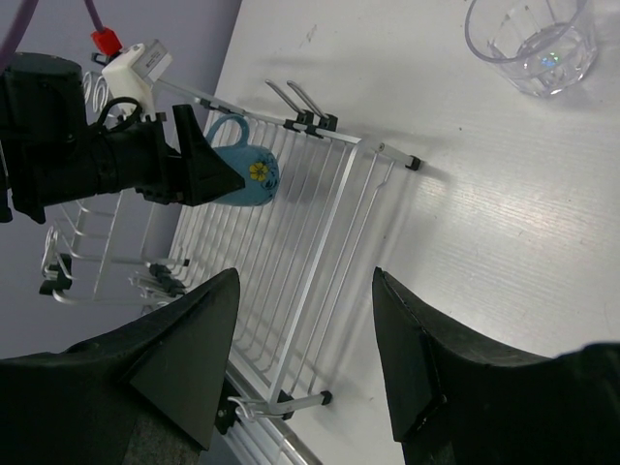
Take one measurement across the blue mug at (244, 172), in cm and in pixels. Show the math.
Real size ~ 12.7 cm
Endpoints: (238, 114), (249, 206)
Apparent size = sqrt((249 - 238)**2 + (206 - 114)**2) = 93 px
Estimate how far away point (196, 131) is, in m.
0.374
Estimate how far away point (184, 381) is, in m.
0.089
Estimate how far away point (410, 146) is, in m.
0.427
